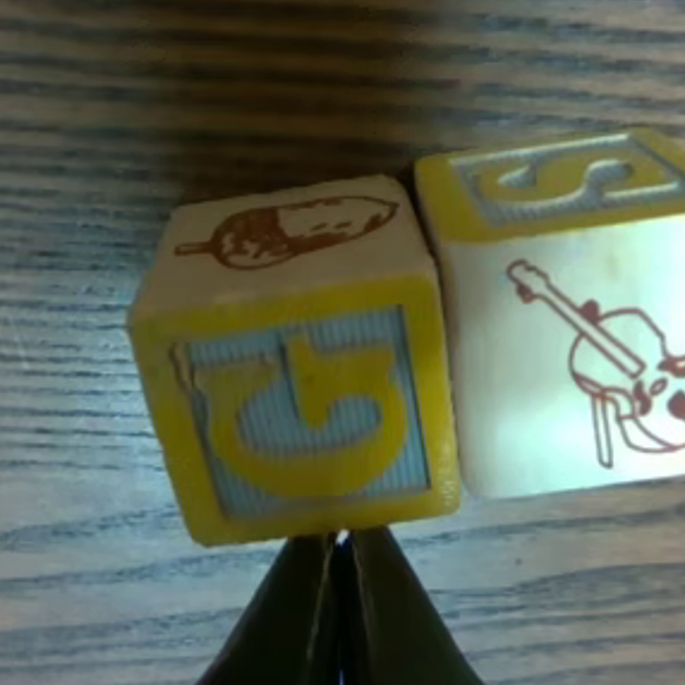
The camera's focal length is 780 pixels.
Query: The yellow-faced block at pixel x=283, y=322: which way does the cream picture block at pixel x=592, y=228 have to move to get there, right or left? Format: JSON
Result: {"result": "left"}
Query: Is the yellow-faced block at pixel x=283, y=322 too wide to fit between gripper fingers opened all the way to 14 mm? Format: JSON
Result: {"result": true}
